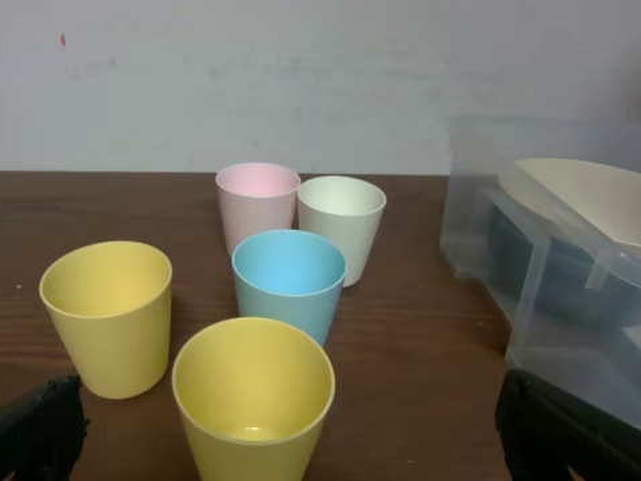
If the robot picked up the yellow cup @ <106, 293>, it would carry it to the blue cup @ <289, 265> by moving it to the right in the frame.
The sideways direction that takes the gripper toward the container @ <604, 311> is right.
